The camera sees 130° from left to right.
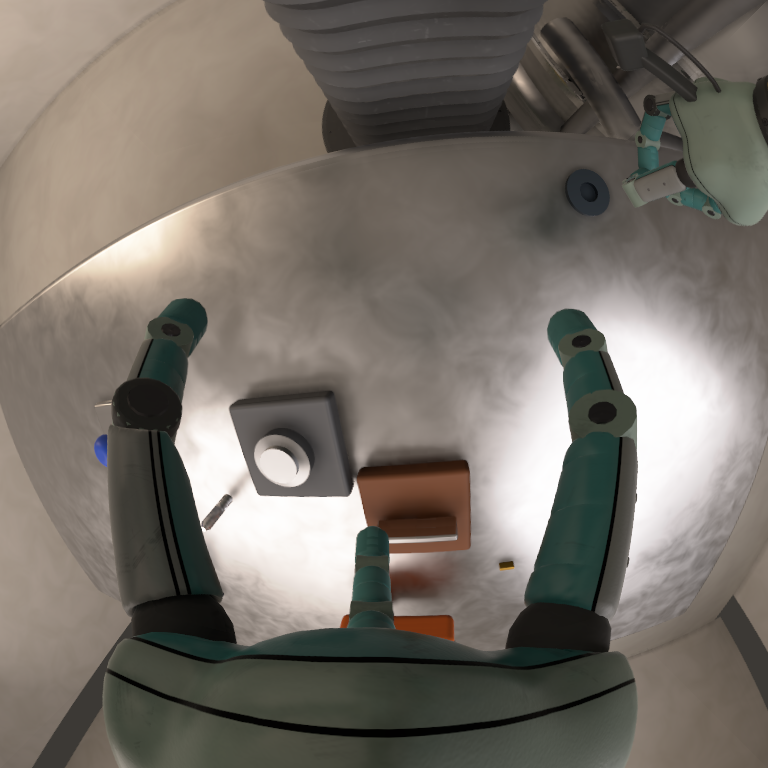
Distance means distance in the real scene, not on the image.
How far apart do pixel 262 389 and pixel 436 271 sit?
0.24m

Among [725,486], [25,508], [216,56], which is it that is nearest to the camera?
[725,486]

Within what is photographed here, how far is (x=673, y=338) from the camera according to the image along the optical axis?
0.982ft

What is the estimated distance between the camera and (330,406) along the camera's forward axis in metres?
0.35

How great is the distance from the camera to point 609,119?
1.399 feet

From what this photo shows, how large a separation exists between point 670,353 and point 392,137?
22.80 inches

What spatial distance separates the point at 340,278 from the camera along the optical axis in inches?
13.08

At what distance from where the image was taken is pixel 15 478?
158.8 centimetres

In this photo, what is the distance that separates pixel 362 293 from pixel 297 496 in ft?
0.83

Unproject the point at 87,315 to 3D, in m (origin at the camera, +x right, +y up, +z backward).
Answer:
(-0.477, 0.110, -0.387)

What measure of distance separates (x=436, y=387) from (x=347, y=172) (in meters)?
0.24

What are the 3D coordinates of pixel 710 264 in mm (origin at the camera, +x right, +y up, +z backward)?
(407, 149, -260)

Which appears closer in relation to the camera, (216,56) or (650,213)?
(650,213)

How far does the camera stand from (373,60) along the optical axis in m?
0.26

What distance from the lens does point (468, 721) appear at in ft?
0.06

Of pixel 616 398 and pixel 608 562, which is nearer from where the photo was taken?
pixel 608 562

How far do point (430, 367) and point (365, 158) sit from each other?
230 mm

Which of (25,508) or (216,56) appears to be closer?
(216,56)

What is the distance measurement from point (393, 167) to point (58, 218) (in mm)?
2323

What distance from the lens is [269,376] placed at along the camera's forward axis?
37.7cm

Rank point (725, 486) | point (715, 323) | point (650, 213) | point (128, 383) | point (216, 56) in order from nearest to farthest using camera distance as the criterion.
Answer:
1. point (128, 383)
2. point (650, 213)
3. point (715, 323)
4. point (725, 486)
5. point (216, 56)

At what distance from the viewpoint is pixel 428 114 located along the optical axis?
425 millimetres

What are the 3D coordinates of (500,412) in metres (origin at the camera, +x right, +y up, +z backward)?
(0.128, -0.031, -0.357)
